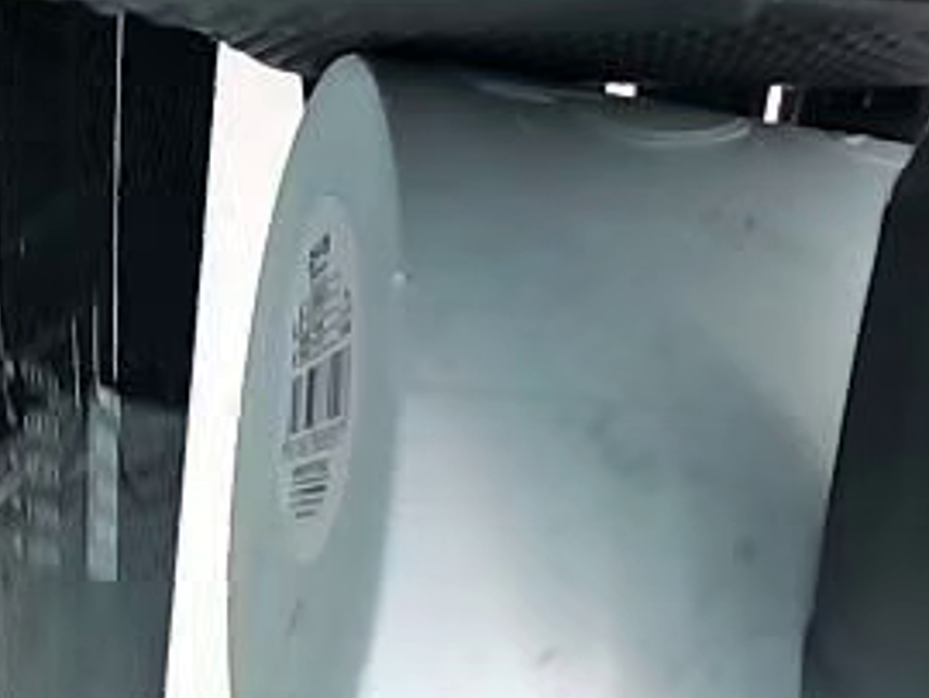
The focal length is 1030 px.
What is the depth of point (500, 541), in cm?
6.7
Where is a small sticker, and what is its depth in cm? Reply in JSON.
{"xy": [321, 287], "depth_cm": 8.3}
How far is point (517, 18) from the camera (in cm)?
6.9
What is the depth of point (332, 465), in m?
0.076
